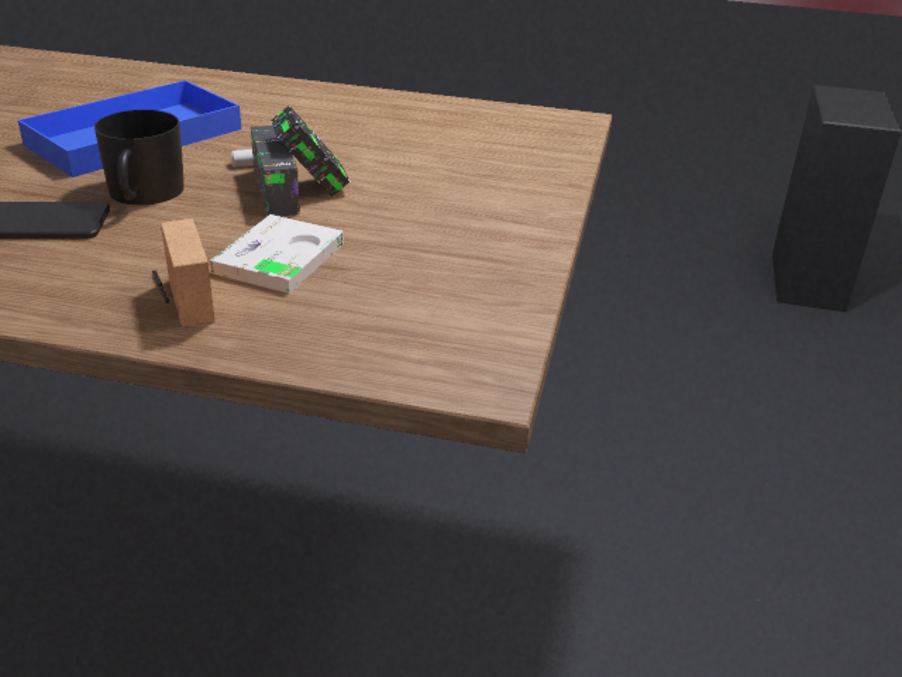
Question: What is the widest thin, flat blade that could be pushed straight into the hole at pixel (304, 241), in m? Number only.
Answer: 0.032

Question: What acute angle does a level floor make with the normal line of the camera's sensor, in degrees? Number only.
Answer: 33

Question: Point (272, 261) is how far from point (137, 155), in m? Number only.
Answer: 0.226

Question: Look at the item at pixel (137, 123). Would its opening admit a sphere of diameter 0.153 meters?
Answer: No

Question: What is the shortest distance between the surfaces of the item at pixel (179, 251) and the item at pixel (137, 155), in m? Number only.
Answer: 0.144

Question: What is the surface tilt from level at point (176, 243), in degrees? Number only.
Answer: 1

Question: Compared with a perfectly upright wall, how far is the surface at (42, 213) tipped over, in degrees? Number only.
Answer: 90

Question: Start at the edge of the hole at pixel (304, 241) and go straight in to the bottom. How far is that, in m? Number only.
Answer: 0.007

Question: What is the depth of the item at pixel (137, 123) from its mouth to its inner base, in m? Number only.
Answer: 0.074

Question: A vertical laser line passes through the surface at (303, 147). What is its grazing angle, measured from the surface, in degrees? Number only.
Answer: 0

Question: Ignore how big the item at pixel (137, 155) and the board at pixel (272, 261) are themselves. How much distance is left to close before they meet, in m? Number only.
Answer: 0.136

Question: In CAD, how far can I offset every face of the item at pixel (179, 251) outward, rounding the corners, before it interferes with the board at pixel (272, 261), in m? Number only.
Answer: 0.011

